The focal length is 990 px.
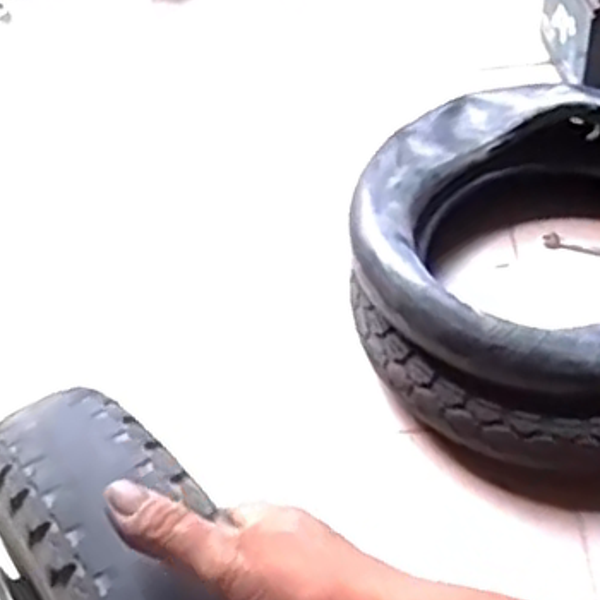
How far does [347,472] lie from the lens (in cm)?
103.9

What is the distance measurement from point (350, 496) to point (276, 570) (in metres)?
0.648

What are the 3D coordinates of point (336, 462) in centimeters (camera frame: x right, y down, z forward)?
(3.9, 17.1, 104.9)

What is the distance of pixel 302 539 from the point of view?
413mm

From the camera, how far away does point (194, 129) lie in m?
1.409

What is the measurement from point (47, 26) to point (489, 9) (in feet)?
2.282

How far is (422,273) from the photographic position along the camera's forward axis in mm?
968

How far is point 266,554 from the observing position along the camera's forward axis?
40.2cm

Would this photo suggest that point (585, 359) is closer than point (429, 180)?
Yes

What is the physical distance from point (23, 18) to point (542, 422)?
1.084 metres

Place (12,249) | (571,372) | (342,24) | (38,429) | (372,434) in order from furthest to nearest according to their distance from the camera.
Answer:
1. (342,24)
2. (12,249)
3. (372,434)
4. (571,372)
5. (38,429)

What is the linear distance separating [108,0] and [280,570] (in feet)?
4.519

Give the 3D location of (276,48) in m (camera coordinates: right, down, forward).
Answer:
(-0.035, -0.378, 1.477)

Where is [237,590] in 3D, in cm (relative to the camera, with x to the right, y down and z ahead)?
(-2.4, 11.4, 39.6)

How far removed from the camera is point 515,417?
36.74 inches

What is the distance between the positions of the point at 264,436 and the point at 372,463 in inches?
4.87

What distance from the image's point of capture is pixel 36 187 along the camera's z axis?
1.372m

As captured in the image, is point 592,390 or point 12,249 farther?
point 12,249

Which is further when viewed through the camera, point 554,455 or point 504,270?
point 504,270

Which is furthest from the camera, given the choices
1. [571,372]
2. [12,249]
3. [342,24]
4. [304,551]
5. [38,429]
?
[342,24]

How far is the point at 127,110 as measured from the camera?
145.0 centimetres

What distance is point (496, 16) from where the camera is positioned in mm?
1506

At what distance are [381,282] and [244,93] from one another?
568 mm
